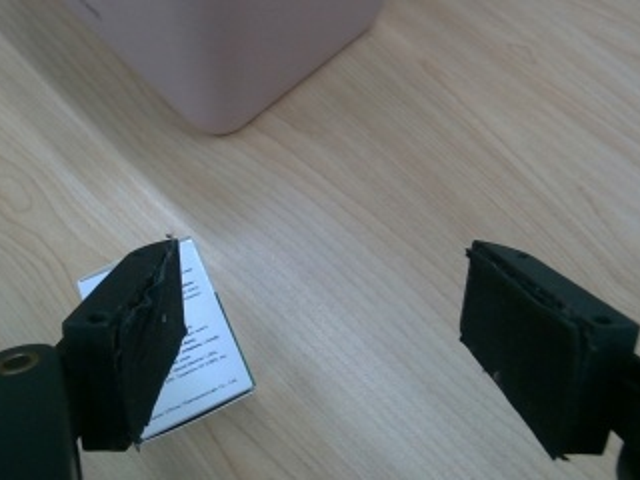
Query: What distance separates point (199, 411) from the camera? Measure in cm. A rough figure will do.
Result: ~14 cm
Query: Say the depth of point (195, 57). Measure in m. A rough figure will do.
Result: ~0.17 m
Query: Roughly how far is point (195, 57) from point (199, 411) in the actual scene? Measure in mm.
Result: ~137 mm
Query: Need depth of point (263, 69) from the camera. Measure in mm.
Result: ~203 mm
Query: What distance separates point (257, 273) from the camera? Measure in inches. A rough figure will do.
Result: ~8 in
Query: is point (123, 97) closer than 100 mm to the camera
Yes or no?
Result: No
